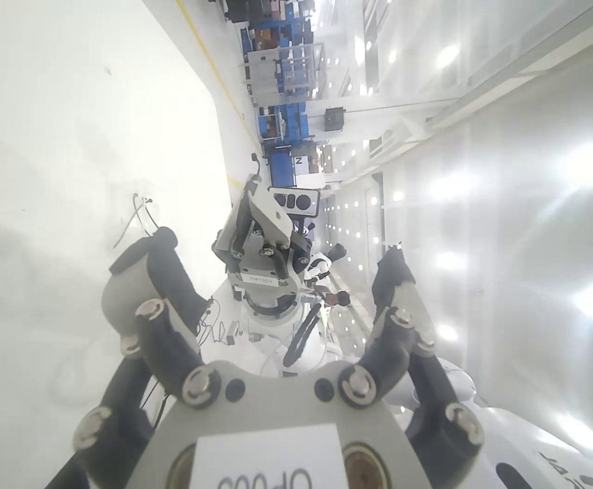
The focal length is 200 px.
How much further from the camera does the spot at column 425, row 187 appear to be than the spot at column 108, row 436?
By about 458 cm.
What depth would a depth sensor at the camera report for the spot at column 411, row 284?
10 cm.
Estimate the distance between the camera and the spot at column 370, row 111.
I'd say 511 cm.
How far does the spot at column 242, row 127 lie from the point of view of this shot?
418 cm.
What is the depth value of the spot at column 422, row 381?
I'd say 7 cm.
